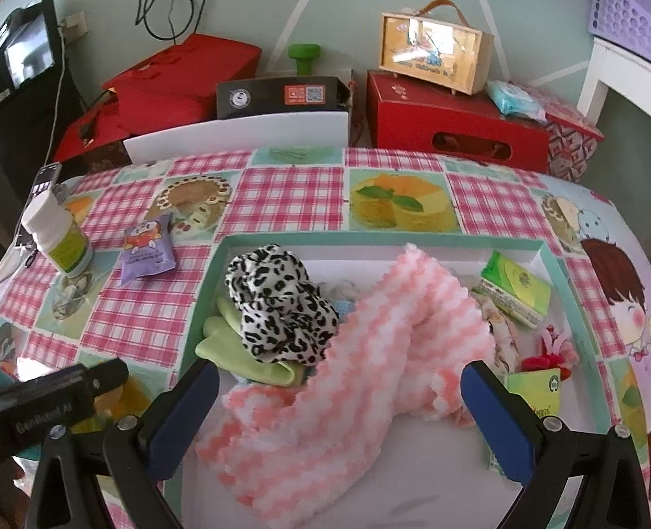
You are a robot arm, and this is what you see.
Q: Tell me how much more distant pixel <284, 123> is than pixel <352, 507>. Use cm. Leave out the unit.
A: 25.9
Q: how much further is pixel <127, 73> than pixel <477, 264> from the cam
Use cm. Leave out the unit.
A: 11.9
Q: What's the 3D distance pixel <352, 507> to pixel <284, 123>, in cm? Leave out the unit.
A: 43.9
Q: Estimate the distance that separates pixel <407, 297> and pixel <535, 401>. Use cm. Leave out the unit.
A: 10.9
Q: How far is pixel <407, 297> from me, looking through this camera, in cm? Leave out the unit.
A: 18.1
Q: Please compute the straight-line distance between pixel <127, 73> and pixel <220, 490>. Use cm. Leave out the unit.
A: 61.6
